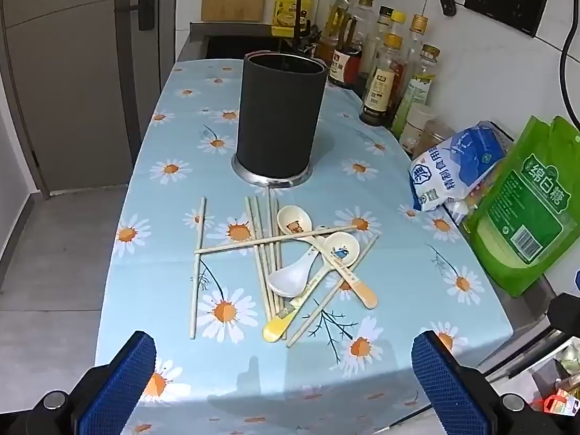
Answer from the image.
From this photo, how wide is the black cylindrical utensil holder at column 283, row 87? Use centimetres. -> Approximately 9.9 centimetres.
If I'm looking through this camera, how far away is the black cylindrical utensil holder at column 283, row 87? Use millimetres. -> 336 millimetres, roughly.
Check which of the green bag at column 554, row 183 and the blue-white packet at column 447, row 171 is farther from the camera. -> The more distant is the blue-white packet.
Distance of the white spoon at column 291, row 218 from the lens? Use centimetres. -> About 38.8 centimetres from the camera.
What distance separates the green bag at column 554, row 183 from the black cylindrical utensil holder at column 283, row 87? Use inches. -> Best guess: 13.8 inches.
